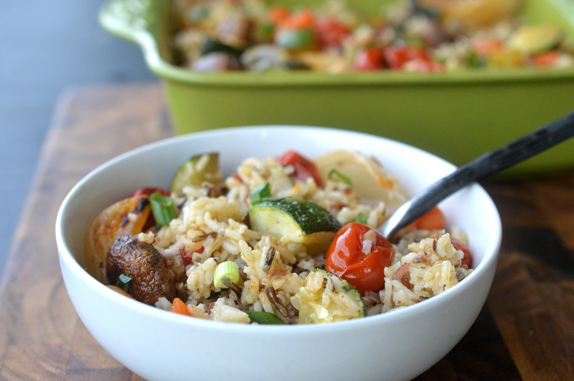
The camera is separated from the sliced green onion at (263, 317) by 256 millimeters.
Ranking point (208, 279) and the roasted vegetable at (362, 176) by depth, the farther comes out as the roasted vegetable at (362, 176).
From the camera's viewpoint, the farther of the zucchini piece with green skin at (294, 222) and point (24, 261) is point (24, 261).
